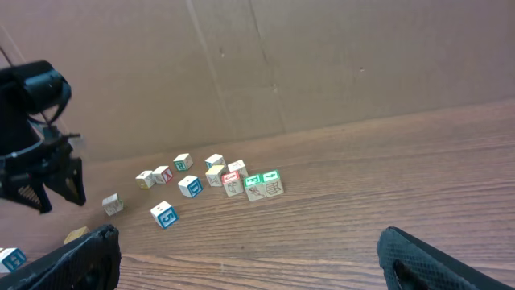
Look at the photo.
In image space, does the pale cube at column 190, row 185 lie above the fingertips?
yes
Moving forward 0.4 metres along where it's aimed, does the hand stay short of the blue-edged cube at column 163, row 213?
no
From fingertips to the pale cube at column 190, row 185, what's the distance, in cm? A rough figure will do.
about 43 centimetres
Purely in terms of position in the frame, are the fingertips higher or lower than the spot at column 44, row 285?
higher
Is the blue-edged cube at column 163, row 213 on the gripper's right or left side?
left
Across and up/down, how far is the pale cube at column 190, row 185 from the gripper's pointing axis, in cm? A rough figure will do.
left: 13 centimetres; down: 21 centimetres
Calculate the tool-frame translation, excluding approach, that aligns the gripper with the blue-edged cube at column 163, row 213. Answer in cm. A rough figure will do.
left: 16 centimetres; down: 22 centimetres
